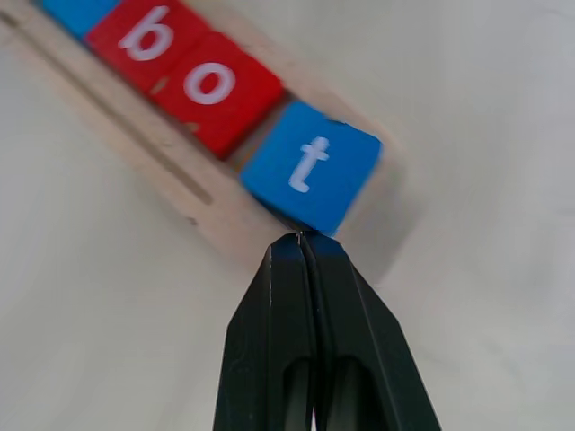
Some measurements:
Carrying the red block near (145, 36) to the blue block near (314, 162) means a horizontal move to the right in the frame.
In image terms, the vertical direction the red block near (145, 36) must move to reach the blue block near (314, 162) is down.
